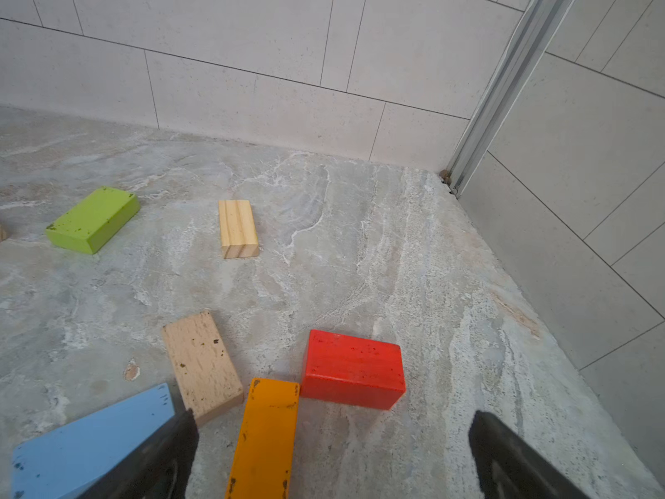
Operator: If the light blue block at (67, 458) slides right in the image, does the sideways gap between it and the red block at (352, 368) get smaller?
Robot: yes
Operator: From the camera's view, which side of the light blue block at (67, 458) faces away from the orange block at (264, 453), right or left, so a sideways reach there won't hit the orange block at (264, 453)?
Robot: left
